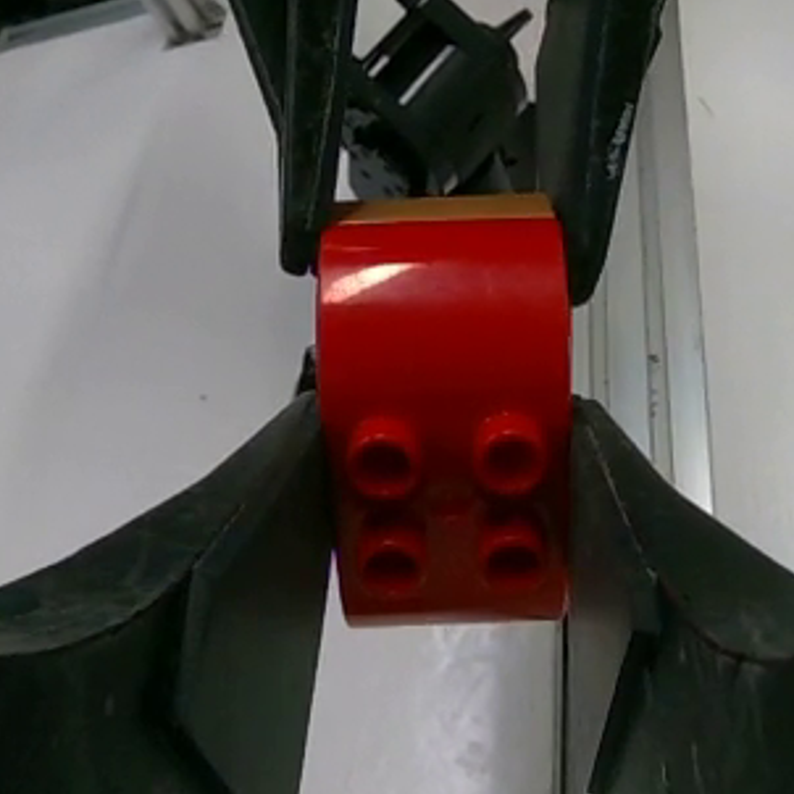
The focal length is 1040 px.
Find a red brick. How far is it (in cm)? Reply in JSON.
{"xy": [443, 456], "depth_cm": 13.4}
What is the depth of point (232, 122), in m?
0.712
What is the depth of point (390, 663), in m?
0.442
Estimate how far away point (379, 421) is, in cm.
13.2
